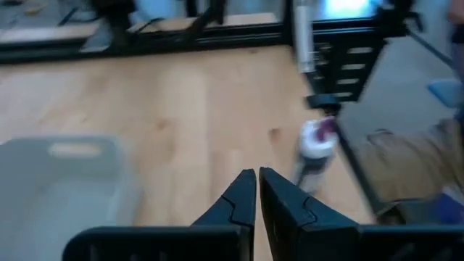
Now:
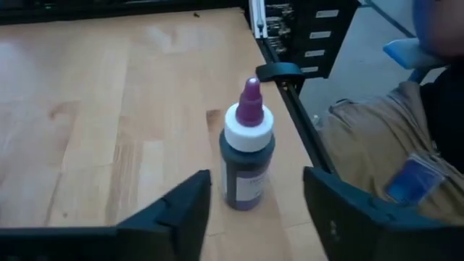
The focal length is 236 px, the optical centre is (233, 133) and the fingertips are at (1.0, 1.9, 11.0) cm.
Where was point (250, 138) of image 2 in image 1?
[318, 150]
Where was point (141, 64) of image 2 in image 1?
[215, 91]
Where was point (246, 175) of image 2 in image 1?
[313, 173]
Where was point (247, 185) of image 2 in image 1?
[313, 180]
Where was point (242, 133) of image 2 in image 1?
[314, 147]
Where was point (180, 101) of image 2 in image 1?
[247, 121]
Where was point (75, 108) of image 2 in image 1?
[174, 123]
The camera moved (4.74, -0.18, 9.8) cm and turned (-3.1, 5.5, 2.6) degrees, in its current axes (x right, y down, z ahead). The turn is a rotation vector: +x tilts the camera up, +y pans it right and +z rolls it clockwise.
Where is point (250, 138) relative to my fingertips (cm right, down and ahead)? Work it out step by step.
Match in image 1: (318, 150)
Lens distortion: small
Without the rotation = (318, 150) rotated by (3.1, -5.5, -2.6) degrees = (293, 134)
Shift in x = 293 - 250 = 43 px
Pixels from centre = 293 - 233 = 60 px
Depth = (focal length * move right - pixels from centre * move ahead) / shift = (236 * 4.74 - 60 * 9.8) / 43 = (1118.64 - 588) / 43 = 530.64 / 43 = 12.3 cm
Right of the camera = (x - centre x) * depth / focal length = (250 - 233) * 12.3 / 236 = 0.9 cm
Down from the camera = (y - centre y) * depth / focal length = (138 - 133) * 12.3 / 236 = 0.3 cm
From the fingertips = (right, down, depth) - fingertips = (0.9, 0.3, 12.3) - (1.0, 1.9, 11.0) = (-0.1, -1.6, 1.3) cm
If I closed now, would that point be between the fingertips? no
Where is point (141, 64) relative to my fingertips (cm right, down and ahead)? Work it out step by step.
Match in image 1: (215, 91)
Lens distortion: small
Without the rotation = (215, 91) rotated by (3.1, -5.5, -2.6) degrees = (189, 78)
Shift in x = 189 - 141 = 48 px
Pixels from centre = 189 - 233 = -44 px
Depth = (focal length * move right - pixels from centre * move ahead) / shift = (236 * 4.74 - (-44) * 9.8) / 48 = (1118.64 - (-431.2)) / 48 = 1549.84 / 48 = 32.3 cm
Right of the camera ~ -12.7 cm
Down from the camera ~ -9.6 cm
From the fingertips = (right, down, depth) - fingertips = (-12.7, -9.6, 32.3) - (1.0, 1.9, 11.0) = (-13.7, -11.5, 21.3) cm
If I closed now, would that point be between the fingertips? no
